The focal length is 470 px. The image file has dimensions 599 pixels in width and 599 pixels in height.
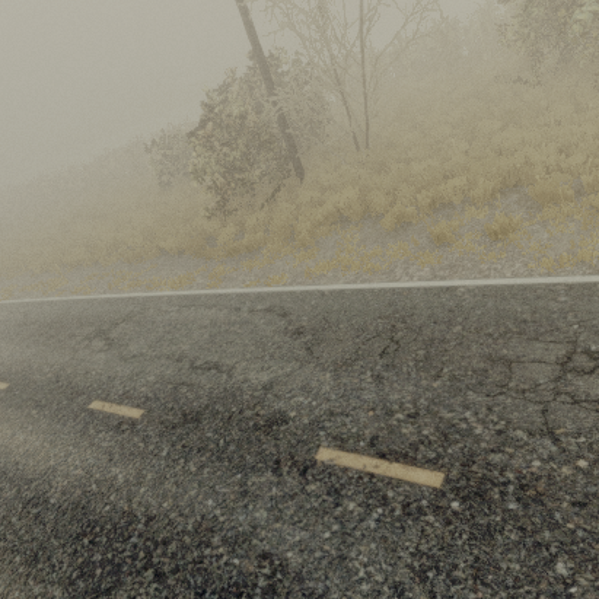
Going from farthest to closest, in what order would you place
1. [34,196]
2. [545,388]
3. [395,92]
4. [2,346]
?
[34,196]
[395,92]
[2,346]
[545,388]

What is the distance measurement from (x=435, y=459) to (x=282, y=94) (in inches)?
450

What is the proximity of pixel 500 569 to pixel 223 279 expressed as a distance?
8.93 meters

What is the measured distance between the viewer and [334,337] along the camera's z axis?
733 cm

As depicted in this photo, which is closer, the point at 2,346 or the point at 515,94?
the point at 2,346

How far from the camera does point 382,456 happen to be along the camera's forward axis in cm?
503

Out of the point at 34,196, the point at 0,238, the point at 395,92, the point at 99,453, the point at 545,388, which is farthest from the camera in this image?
the point at 34,196

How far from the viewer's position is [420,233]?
959 cm

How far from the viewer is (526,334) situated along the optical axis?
5860 mm

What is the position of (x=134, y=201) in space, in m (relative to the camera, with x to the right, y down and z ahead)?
(-7.64, -4.41, 22.11)

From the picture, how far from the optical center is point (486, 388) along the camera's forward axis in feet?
17.5

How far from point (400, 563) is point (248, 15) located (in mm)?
13621

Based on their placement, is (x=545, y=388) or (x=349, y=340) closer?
(x=545, y=388)

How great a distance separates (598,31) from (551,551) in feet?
36.6

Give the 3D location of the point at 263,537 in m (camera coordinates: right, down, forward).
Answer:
(-0.39, 2.55, 4.76)

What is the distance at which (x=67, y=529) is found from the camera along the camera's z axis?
5964 millimetres

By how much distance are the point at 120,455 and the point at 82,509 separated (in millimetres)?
892

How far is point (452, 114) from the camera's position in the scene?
13.9 m

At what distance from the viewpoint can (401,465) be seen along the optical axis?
15.9ft

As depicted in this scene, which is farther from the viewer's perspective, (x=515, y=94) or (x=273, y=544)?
(x=515, y=94)

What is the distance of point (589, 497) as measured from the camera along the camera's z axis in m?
3.89

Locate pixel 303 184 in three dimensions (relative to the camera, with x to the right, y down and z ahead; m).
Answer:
(0.13, -3.42, 14.57)
